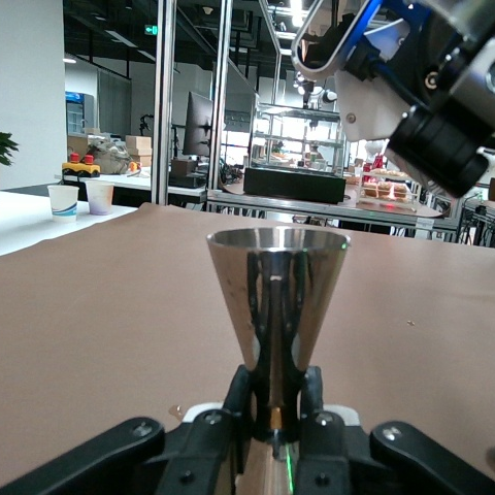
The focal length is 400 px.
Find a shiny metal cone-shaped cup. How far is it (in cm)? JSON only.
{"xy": [277, 272], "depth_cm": 10.6}
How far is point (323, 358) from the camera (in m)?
0.462
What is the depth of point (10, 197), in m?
1.168
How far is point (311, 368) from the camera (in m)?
0.162
